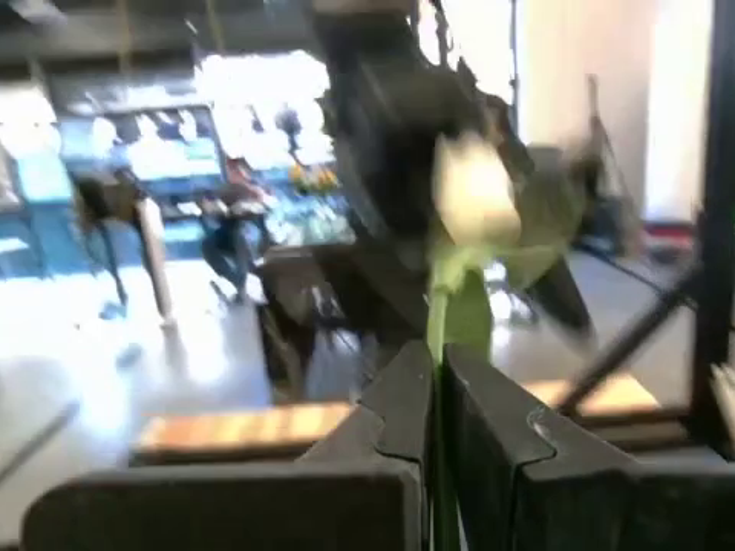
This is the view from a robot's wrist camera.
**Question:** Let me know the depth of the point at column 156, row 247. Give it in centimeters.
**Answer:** 354.1 cm

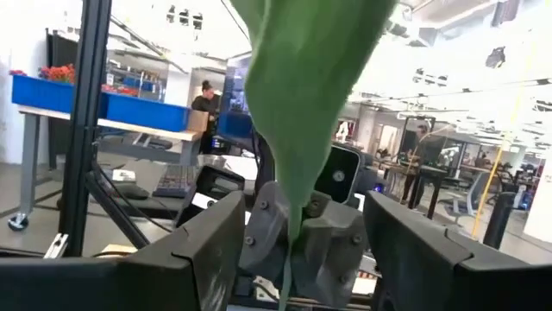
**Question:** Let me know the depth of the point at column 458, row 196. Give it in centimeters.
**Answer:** 409.7 cm

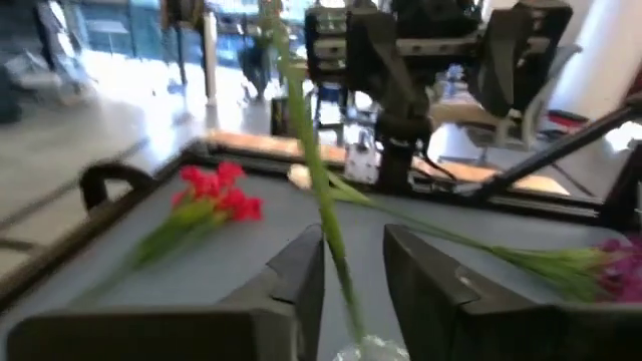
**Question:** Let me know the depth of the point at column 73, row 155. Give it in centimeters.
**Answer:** 232.5 cm

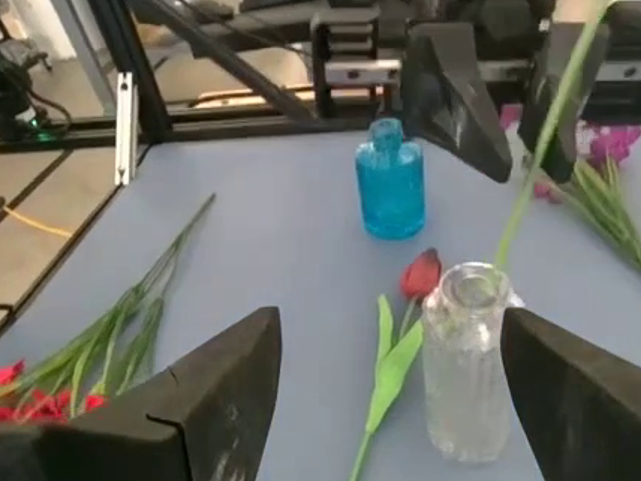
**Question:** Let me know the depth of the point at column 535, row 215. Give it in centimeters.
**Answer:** 46.7 cm

